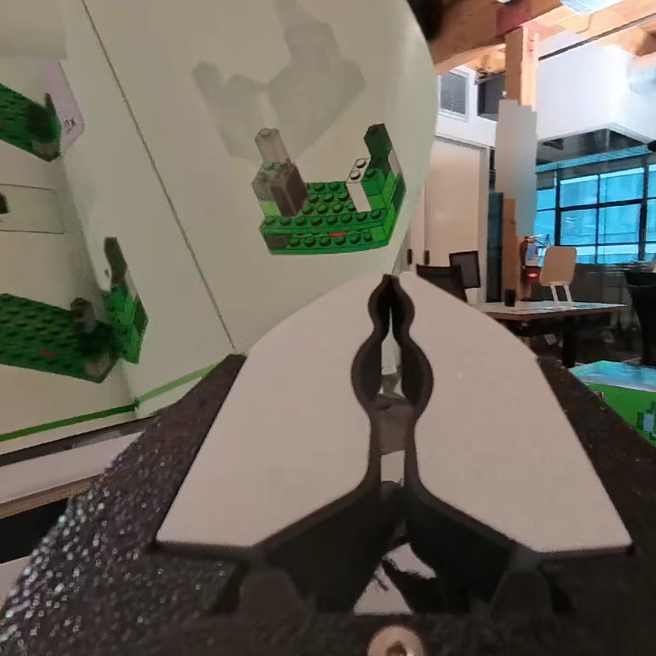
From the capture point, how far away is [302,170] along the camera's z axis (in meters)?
0.183

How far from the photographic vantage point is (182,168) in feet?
0.612

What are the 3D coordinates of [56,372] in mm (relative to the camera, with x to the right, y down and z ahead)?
(-90, 14, 185)

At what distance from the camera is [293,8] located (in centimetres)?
18.6

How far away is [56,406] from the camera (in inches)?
7.15

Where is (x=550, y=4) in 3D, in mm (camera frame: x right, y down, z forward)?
(1664, -2400, 3390)

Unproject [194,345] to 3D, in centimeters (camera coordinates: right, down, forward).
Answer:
(-4.6, 0.5, 18.9)

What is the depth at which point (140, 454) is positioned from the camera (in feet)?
0.265

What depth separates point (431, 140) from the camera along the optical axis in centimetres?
19.2

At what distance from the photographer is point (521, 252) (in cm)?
380.5

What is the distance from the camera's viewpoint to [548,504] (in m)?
0.066

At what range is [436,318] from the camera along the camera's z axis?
0.105 metres
